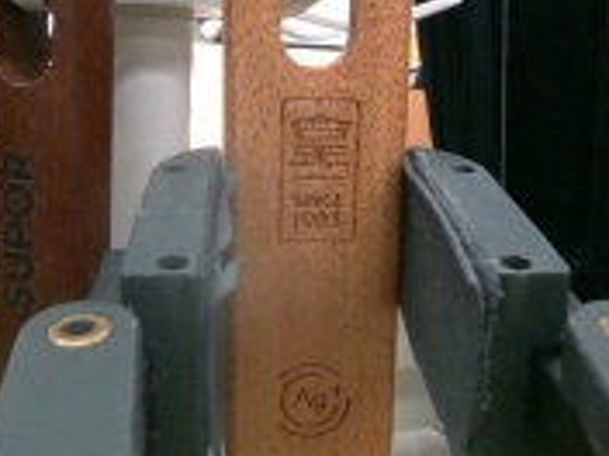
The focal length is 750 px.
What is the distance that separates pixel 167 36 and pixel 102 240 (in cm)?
5.5

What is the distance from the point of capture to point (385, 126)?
0.299 feet

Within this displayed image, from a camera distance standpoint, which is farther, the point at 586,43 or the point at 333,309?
the point at 586,43

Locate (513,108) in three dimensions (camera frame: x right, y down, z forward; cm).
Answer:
(36.6, -21.3, 134.2)

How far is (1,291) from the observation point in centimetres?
9.9

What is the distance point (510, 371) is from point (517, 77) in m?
1.334

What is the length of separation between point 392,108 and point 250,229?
0.075 ft

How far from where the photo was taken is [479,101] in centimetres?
201.5

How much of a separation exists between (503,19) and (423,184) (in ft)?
4.290

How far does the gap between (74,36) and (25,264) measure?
3.1 cm

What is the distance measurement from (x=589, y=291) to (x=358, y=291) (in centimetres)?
146.0

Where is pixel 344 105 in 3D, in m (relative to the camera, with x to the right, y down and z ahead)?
(0.005, -0.015, 0.090)

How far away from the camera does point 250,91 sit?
0.091 meters

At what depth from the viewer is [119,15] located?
0.128m

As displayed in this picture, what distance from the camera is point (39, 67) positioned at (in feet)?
0.317

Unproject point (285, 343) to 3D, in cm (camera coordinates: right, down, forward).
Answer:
(-0.3, 1.4, 9.3)

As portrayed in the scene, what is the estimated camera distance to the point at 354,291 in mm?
92

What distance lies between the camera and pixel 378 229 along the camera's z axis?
0.092 m

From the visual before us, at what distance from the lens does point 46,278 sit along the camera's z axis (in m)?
0.095
